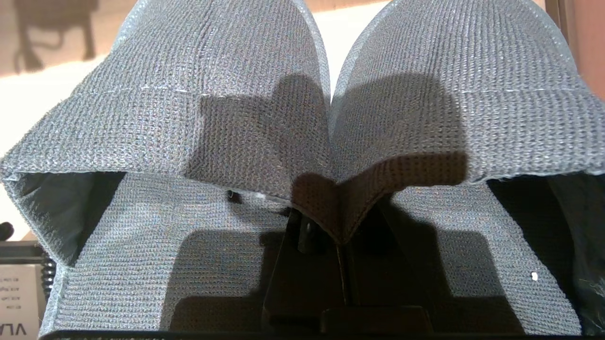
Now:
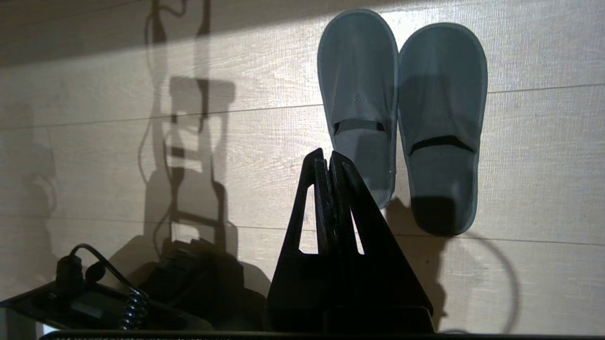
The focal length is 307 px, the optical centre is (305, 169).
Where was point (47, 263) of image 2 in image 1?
out of view
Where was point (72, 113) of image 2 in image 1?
out of view
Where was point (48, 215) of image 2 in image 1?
out of view
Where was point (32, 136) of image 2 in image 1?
out of view
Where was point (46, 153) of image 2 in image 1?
out of view
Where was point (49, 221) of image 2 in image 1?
out of view
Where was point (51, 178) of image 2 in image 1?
out of view
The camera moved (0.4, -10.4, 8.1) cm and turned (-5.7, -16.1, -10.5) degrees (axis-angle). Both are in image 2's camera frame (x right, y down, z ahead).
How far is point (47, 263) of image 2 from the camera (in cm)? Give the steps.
Match in image 1: out of view, so can't triangulate
Depth by eye ~ 69.3 cm
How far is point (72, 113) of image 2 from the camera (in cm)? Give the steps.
Match in image 1: out of view, so can't triangulate
Depth by eye ~ 60.0 cm
